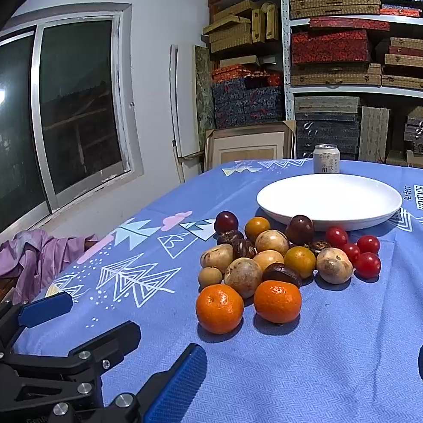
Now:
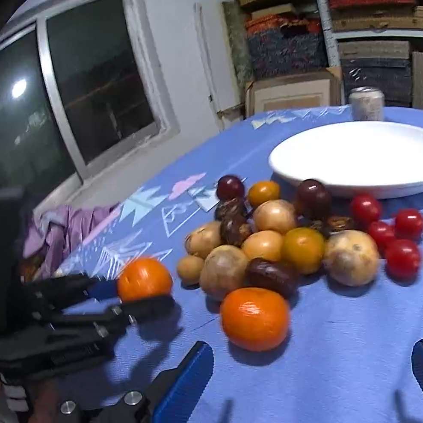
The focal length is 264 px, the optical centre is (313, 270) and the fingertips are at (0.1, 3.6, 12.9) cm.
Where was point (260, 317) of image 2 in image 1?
[287, 295]
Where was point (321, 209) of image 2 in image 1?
[308, 236]
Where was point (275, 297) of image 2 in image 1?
[292, 286]
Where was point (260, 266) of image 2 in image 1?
[278, 267]
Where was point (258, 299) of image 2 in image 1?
[282, 285]
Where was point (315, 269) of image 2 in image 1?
[309, 274]
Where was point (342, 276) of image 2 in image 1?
[330, 277]
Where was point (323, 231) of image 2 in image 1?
[311, 250]
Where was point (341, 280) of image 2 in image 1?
[329, 280]
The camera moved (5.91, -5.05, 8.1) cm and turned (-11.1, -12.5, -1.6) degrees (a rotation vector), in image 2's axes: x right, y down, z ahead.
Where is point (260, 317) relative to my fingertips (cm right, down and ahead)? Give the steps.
Same point in image 1: (287, 295)
Lens distortion: small
Corrected for the turn = (287, 295) rotated by (11.1, 12.5, 1.6) degrees = (345, 244)
Disparity in x = 345 - 260 = 85 px
Pixels from centre = 345 - 313 = 32 px
Depth = (focal length × move right - pixels from centre × move ahead) / disparity = (264 × 5.91 - 32 × 8.1) / 85 = (1560.24 - 259.2) / 85 = 1301.04 / 85 = 15.3 cm
Right of the camera = (x - centre x) × depth / focal length = (260 - 313) × 15.3 / 264 = -3.1 cm
Down from the camera = (y - centre y) × depth / focal length = (317 - 270) × 15.3 / 264 = 2.7 cm
Offset = (right, down, depth) - fingertips = (-3.1, 2.7, 15.3) - (0.1, 3.6, 12.9) = (-3.2, -0.9, 2.4) cm
Between the fingers? no
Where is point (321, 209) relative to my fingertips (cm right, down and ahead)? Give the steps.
Same point in image 1: (308, 236)
Lens distortion: small
Corrected for the turn = (308, 236) rotated by (11.1, 12.5, 1.6) degrees = (369, 181)
Disparity in x = 369 - 321 = 48 px
Pixels from centre = 369 - 313 = 56 px
Depth = (focal length × move right - pixels from centre × move ahead) / disparity = (264 × 5.91 - 56 × 8.1) / 48 = (1560.24 - 453.6) / 48 = 1106.64 / 48 = 23.1 cm
Right of the camera ≈ 0.7 cm
Down from the camera ≈ -5.5 cm
Offset = (right, down, depth) - fingertips = (0.7, -5.5, 23.1) - (0.1, 3.6, 12.9) = (0.6, -9.1, 10.2) cm
Between the fingers? no
